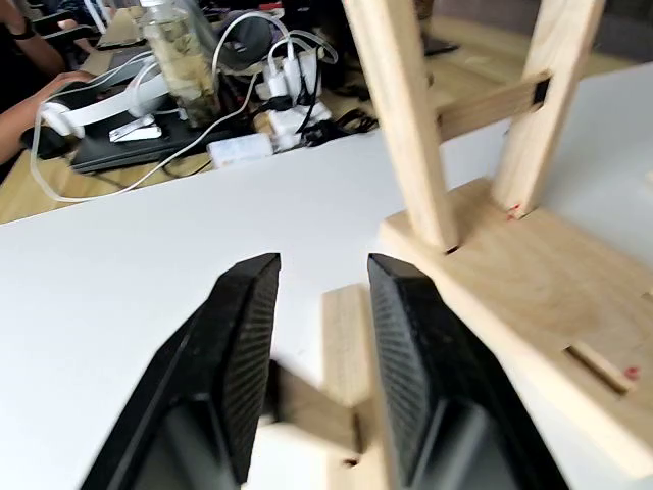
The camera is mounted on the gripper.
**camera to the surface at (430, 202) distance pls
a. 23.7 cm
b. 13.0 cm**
a

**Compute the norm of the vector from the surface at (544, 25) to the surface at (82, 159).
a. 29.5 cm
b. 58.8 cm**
b

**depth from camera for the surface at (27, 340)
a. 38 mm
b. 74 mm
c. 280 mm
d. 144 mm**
c

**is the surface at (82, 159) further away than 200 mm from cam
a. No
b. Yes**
b

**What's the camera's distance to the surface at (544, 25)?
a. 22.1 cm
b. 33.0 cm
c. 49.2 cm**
a

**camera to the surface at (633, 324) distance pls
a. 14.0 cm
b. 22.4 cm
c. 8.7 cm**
b

